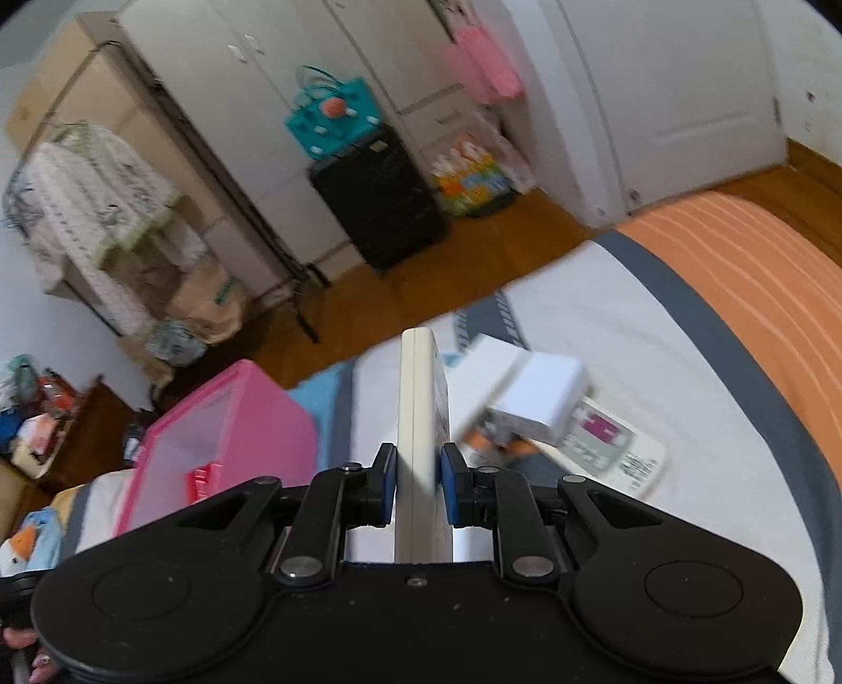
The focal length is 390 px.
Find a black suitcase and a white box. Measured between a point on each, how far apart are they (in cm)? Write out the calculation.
Black suitcase: pixel (372, 186), depth ≈ 133.4 cm
White box: pixel (536, 407), depth ≈ 24.0 cm
Difference across the image ≈ 72.6 cm
Depth difference = 133.4 - 24.0 = 109.4 cm
Distance = sqrt(difference across the image^2 + depth difference^2) = sqrt(72.6^2 + 109.4^2) = 131.3 cm
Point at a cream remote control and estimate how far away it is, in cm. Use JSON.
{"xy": [600, 447], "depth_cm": 23.1}
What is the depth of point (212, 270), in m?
1.499
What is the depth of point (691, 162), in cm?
94.2
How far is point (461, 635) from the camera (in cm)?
4.4
